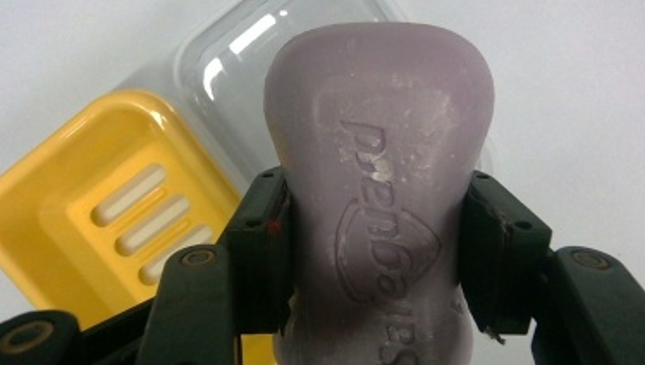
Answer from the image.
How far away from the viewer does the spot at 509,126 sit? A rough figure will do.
About 17 centimeters.

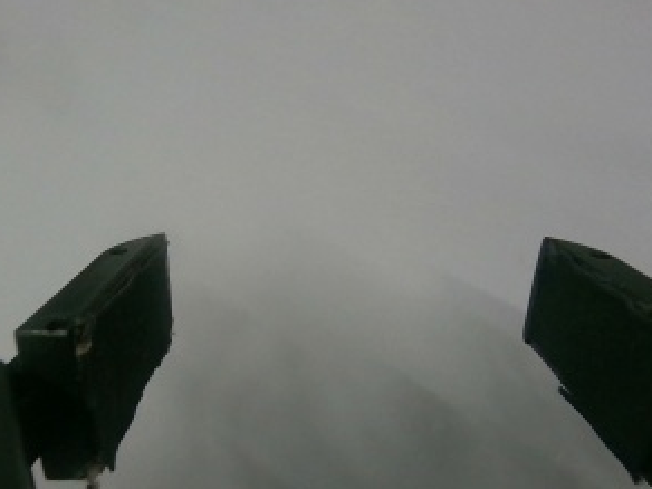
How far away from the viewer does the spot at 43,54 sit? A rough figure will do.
About 23 centimeters.

